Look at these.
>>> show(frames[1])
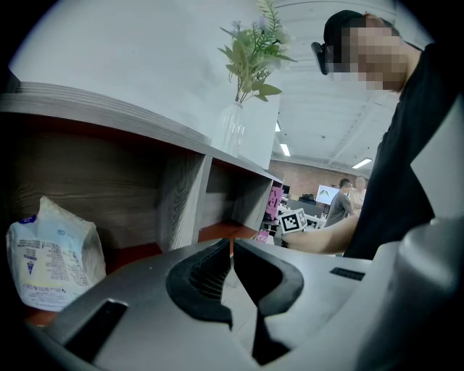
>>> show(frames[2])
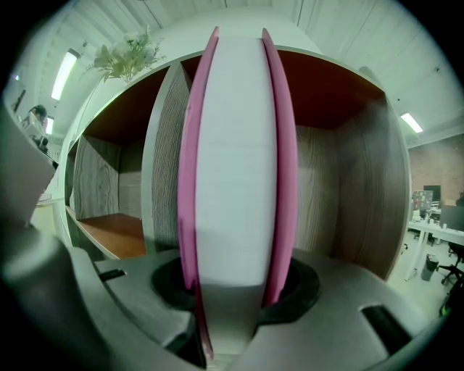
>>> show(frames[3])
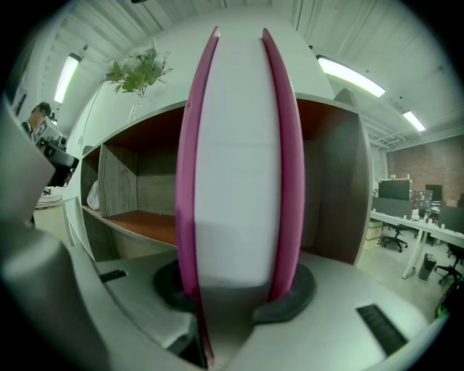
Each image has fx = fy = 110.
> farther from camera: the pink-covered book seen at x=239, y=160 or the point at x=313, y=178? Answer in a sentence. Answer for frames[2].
It's the point at x=313, y=178.
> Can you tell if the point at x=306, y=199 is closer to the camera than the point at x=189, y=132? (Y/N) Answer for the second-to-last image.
N
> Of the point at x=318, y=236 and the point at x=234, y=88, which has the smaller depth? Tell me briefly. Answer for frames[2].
Looks like the point at x=234, y=88.
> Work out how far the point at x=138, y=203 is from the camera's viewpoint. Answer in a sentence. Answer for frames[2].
It's 22 centimetres away.
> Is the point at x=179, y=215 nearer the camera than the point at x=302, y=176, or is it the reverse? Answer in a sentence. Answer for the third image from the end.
The point at x=179, y=215 is nearer.
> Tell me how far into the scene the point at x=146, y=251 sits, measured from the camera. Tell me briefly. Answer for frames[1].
17 centimetres.
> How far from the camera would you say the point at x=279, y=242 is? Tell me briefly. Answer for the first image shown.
37 centimetres or so.
